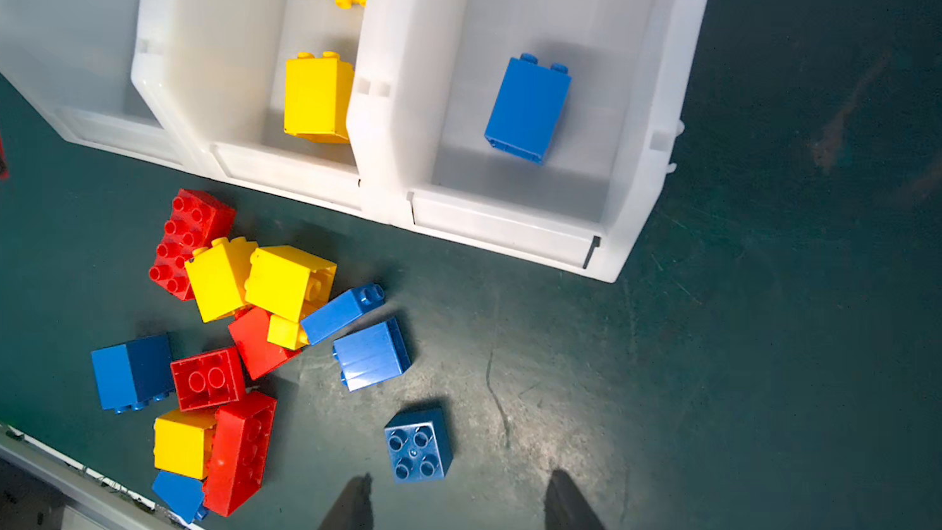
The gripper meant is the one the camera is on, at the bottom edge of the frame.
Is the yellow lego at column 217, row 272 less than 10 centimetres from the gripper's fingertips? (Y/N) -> N.
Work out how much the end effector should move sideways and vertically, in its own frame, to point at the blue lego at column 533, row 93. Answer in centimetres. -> Right: 4.5 centimetres, up: 6.2 centimetres.
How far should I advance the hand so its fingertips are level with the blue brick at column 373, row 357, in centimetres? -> 14.4 centimetres.
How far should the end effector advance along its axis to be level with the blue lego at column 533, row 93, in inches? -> 6.3 inches.
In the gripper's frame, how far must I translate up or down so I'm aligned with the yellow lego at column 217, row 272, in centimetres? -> Down: 3.8 centimetres.
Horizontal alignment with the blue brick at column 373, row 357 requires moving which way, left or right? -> Left.
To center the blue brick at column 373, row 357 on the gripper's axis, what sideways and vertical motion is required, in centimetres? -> Left: 4.2 centimetres, down: 7.7 centimetres.
